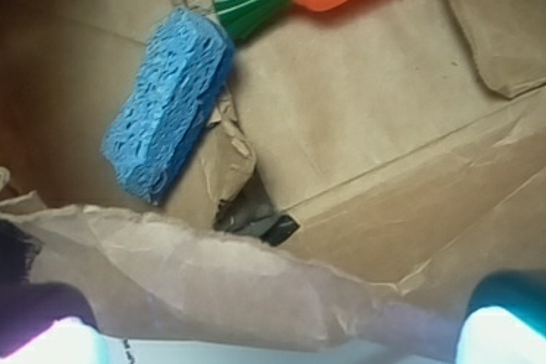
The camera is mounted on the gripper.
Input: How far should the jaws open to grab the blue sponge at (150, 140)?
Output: About 2.9 cm across.
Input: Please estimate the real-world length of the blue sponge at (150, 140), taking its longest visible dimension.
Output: It measures roughly 6.9 cm.
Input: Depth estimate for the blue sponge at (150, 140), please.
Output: Depth: 17.3 cm.
